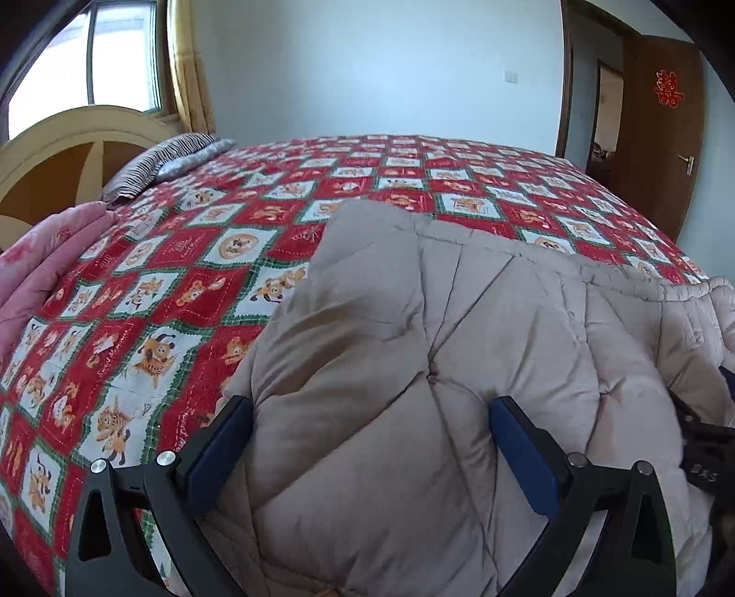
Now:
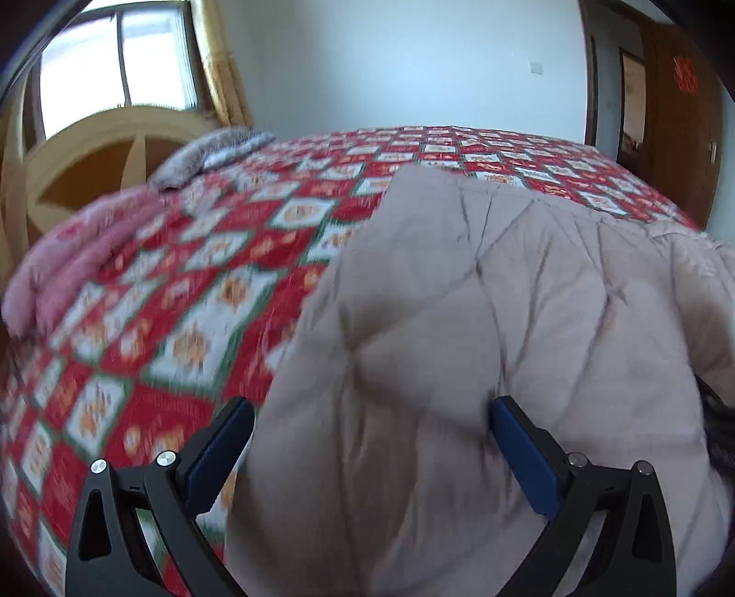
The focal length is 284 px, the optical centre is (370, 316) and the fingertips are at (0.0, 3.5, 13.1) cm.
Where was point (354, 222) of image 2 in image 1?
[293, 263]
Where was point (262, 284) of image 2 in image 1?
[184, 348]
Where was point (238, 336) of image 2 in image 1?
[155, 422]
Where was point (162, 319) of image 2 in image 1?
[88, 383]
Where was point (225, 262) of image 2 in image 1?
[150, 313]
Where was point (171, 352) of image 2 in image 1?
[96, 431]
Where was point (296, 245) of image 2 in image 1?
[225, 294]
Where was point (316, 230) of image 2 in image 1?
[249, 273]
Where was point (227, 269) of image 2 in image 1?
[151, 323]
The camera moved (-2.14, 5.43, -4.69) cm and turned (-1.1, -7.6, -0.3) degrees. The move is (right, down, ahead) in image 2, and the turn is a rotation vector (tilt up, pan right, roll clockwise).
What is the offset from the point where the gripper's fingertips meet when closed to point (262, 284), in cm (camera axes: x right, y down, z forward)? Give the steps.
In image 1: (184, 348)
Lens distortion: too large to triangulate
Estimated depth ≈ 26.2 cm
Right of the camera ≈ -10.6 cm
Down from the camera ≈ -3.2 cm
Offset = (right, down, depth) - fingertips = (-10.6, -3.2, 26.2) - (0.0, 3.5, 13.1) = (-10.6, -6.7, 13.1) cm
If I closed now, would that point be between the fingertips? no
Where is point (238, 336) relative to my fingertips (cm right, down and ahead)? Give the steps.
In image 1: (155, 422)
Lens distortion: too large to triangulate
Estimated depth ≈ 21.2 cm
Right of the camera ≈ -10.7 cm
Down from the camera ≈ 1.6 cm
Offset = (right, down, depth) - fingertips = (-10.7, 1.6, 21.2) - (0.0, 3.5, 13.1) = (-10.7, -1.9, 8.1) cm
If I closed now, would that point be between the fingertips? no
